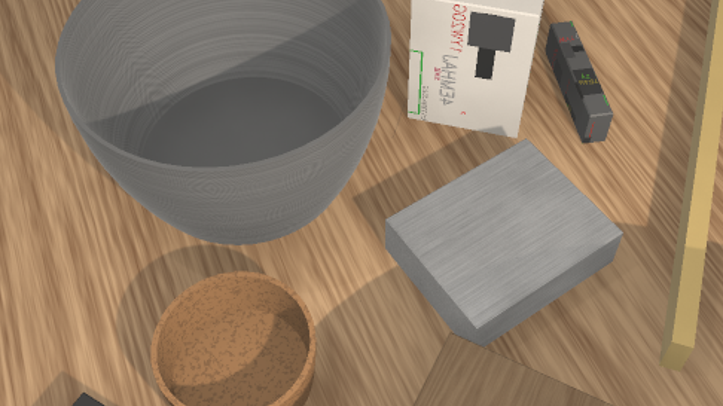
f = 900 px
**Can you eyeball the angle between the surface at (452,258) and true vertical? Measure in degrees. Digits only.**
90

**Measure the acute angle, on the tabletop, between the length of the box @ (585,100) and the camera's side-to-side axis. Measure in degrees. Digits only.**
81

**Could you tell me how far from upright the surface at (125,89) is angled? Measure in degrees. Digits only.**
17

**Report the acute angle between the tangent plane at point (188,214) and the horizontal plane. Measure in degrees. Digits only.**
77

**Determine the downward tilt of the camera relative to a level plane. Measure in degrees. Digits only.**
55

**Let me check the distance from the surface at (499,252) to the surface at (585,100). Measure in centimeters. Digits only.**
10.9

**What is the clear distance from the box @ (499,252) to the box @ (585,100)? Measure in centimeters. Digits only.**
3.8

